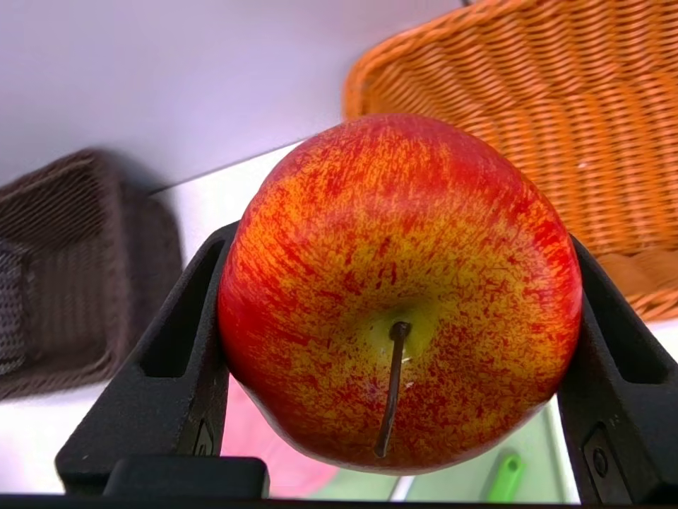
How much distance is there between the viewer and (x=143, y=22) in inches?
10.53

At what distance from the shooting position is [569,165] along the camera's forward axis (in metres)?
0.31

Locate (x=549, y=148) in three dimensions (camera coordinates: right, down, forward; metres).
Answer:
(0.147, -0.074, 0.319)

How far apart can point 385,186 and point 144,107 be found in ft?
1.08

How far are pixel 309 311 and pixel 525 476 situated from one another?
0.29 metres

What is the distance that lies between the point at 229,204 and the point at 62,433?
1.078 ft

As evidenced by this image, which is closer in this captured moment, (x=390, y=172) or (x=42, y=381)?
(x=390, y=172)

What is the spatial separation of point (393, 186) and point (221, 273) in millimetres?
40

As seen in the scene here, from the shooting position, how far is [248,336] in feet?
0.28

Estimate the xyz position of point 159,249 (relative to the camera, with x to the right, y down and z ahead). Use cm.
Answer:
(-16.6, -0.5, 42.5)

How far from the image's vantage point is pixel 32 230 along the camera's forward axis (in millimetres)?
510

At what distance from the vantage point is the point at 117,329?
0.35m

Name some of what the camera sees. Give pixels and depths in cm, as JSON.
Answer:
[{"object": "apple", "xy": [400, 297], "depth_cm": 7.8}]

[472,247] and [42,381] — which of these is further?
[42,381]

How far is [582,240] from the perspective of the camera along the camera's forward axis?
30.0 centimetres

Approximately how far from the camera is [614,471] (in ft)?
0.23

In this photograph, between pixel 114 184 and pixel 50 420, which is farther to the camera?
pixel 50 420

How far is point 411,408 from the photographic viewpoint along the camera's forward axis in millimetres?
87
